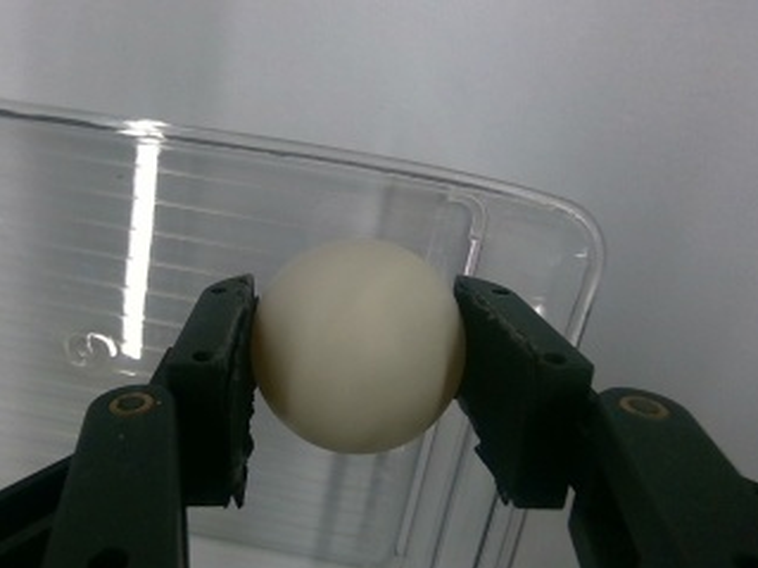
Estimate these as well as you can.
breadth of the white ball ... 36 millimetres
